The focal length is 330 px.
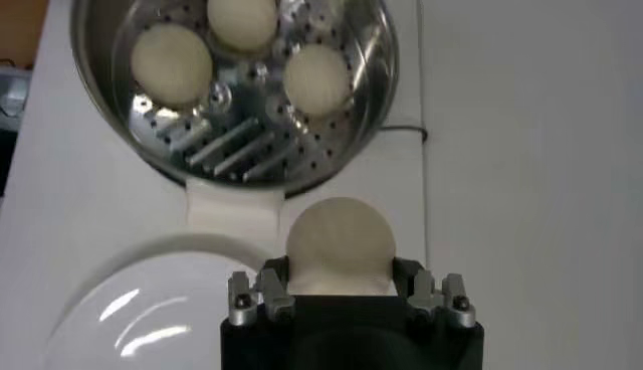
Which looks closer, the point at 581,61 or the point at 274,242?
the point at 274,242

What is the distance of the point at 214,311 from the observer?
436 millimetres

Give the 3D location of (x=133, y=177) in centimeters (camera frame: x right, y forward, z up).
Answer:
(-26.0, 44.8, 1.5)

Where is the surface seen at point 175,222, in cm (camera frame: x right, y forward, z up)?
(-20.3, 45.0, -4.6)

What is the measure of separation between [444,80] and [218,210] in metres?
0.44

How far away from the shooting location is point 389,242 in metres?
0.22

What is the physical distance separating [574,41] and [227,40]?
72.3 cm

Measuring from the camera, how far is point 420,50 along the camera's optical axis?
1.966 feet

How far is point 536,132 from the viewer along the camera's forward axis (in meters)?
0.62

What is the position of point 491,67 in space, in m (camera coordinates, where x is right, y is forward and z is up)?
(0.316, 0.629, 0.229)

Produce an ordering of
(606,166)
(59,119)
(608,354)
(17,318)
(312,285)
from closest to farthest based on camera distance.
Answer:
(312,285) → (17,318) → (59,119) → (608,354) → (606,166)

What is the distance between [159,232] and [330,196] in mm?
246

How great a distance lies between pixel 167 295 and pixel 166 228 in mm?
86

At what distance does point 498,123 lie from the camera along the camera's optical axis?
0.61 meters

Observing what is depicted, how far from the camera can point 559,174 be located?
615mm

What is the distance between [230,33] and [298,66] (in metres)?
0.08

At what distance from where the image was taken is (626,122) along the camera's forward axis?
683 mm

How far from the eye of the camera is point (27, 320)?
15.41 inches

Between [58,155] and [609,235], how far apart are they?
90.4 centimetres

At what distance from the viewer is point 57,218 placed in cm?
41.8

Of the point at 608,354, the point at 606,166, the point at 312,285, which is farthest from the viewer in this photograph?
the point at 606,166

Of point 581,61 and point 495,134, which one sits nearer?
point 495,134

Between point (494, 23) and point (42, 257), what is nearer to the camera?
point (42, 257)
